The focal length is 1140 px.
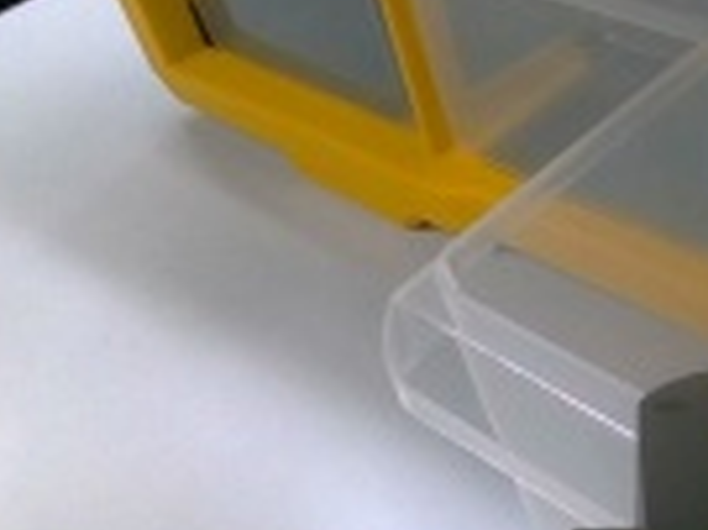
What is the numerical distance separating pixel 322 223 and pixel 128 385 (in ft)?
0.244

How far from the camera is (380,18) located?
11.98 inches

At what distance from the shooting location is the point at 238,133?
0.406 meters

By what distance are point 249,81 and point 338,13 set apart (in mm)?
67

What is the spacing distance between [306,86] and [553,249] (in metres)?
0.208

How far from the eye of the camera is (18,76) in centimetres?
48.1

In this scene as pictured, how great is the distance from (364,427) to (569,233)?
12.5cm

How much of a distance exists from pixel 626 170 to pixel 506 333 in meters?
0.055

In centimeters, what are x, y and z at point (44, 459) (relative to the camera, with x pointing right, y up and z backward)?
(-7.5, -5.0, -30.9)

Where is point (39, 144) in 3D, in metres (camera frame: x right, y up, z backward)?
(-0.104, 0.040, -0.437)

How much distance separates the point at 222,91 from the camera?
38.3 cm

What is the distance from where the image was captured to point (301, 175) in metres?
0.377

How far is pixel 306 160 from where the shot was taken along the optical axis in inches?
14.21

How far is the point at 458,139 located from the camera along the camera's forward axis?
0.314 meters

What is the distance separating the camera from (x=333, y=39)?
1.101 ft

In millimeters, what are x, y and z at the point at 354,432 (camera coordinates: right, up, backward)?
(1, -41, -282)

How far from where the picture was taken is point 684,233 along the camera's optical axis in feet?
0.624
